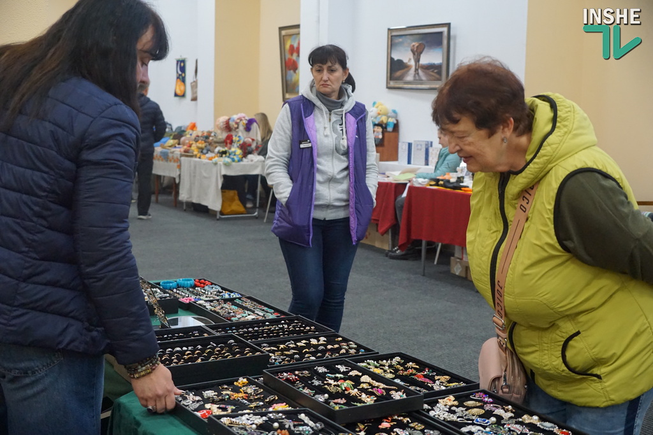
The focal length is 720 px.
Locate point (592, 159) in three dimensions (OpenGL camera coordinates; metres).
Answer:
(0.57, 0.12, -1.52)

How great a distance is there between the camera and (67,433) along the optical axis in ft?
4.90

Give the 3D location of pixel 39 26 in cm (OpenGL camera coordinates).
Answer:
(-124, 83, -309)

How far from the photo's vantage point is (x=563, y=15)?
674cm

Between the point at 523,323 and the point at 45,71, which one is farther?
the point at 523,323

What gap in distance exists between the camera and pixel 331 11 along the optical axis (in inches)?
350

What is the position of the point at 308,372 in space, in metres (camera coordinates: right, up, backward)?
(-0.05, -0.41, -1.88)

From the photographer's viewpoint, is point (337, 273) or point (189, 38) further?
point (189, 38)

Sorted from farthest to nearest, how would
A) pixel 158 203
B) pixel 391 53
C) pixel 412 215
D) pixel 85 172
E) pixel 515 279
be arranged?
pixel 158 203, pixel 391 53, pixel 412 215, pixel 515 279, pixel 85 172

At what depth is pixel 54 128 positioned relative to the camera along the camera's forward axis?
136 cm

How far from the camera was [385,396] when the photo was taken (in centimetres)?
172

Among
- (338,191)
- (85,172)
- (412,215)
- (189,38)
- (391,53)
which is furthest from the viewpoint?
(189,38)

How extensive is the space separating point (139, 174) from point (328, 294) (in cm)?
592

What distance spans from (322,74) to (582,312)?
5.72 ft

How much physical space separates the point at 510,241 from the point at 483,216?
15 centimetres

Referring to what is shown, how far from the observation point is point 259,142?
10000mm

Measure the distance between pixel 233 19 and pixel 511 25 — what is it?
5537 mm

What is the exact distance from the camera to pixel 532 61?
688 centimetres

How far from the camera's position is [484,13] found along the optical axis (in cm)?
739

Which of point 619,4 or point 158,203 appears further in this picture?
point 158,203

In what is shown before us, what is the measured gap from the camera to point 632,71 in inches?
252

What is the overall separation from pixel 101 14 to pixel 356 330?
3.36m

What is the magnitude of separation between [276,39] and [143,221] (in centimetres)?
407
